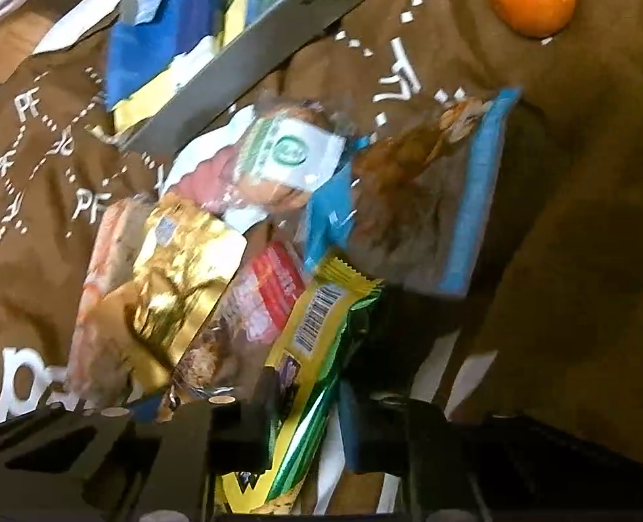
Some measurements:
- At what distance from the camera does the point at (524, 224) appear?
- I'd say 130 mm.
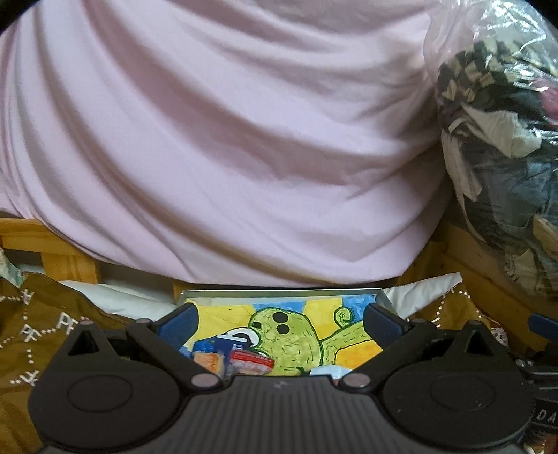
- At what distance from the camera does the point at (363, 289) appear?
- I'd say 444 mm.
